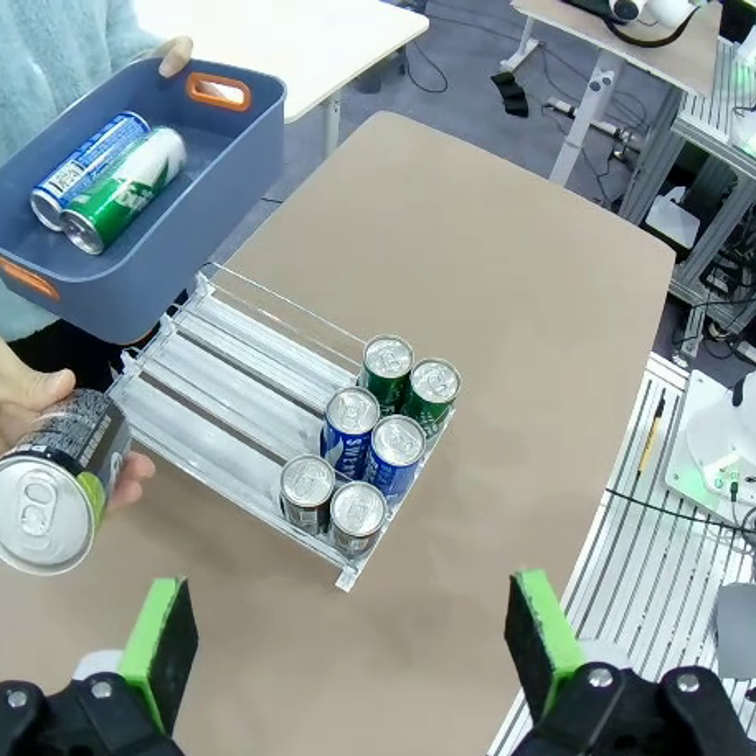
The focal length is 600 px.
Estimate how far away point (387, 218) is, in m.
0.87
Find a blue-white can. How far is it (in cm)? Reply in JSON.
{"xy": [127, 127], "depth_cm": 49.8}
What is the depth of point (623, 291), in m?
0.85
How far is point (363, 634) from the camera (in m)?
0.60
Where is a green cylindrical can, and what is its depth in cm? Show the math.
Location: (436, 380)
Edge pixels: (410, 387), (452, 407)
Size in pixels = sqrt((452 - 410)^2 + (407 - 387)^2) = 47 px
Actual size: about 4.6 cm
Distance = focal length * actual size / size in pixels = 600 * 4.6 / 47 = 58.7 cm
